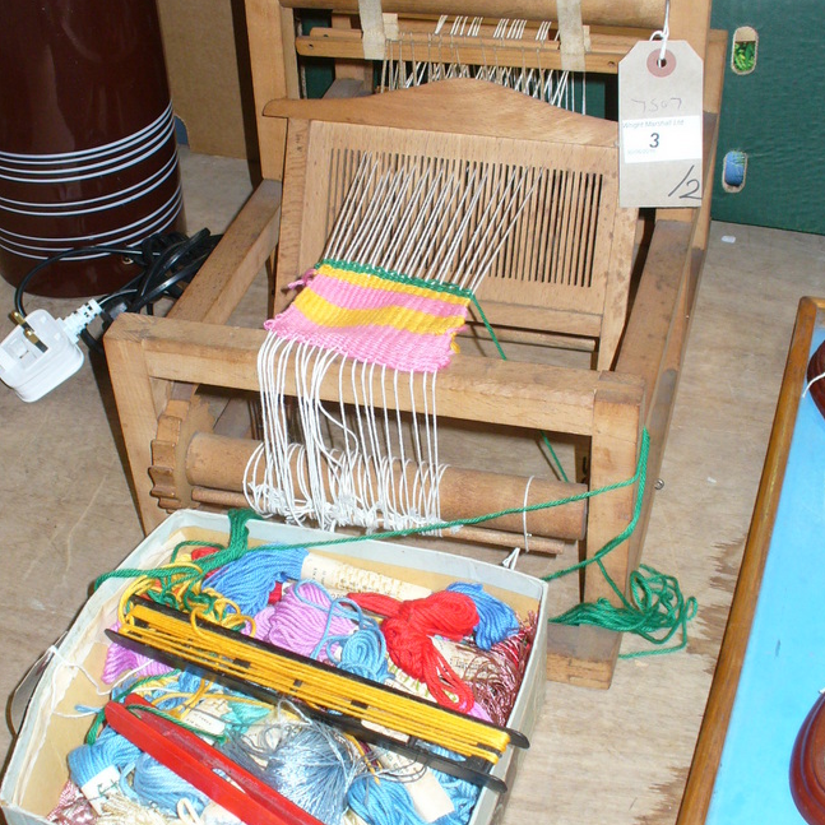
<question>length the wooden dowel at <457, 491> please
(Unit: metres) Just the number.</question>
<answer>0.212</answer>
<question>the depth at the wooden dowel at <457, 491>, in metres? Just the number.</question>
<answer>0.941</answer>
